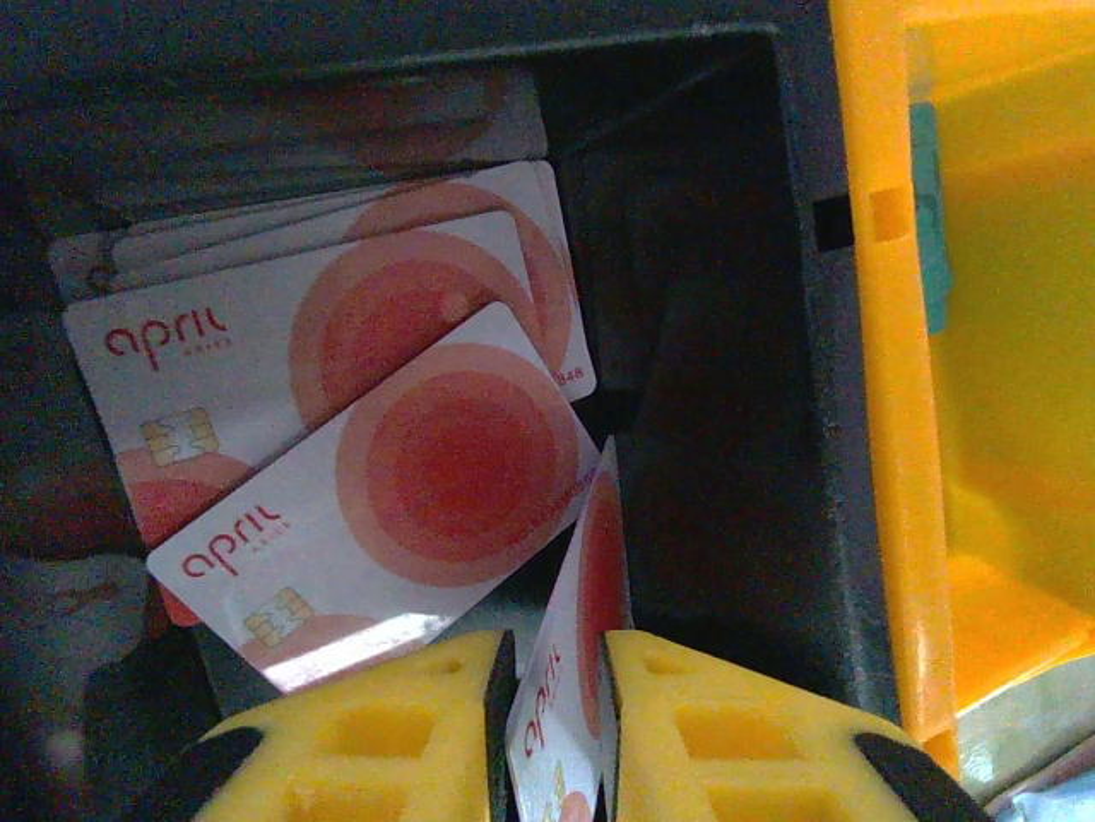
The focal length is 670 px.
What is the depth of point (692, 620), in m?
0.15
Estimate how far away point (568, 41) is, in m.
0.07
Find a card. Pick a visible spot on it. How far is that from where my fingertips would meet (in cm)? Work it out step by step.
Where the fingertips would meet: at (555, 620), depth ≈ 9.5 cm
Card: at (351, 552), depth ≈ 13.9 cm
Ahead = object depth − fingertip depth = 13.9 − 9.5 = 4.4 cm
Right of the fingertips ≈ -4.2 cm
Down from the fingertips ≈ -0.1 cm
Total distance = √(ahead² + right² + down²) = √(4.4² + (-4.2)² + (-0.1)²) = 6.1 cm
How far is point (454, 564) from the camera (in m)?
0.15
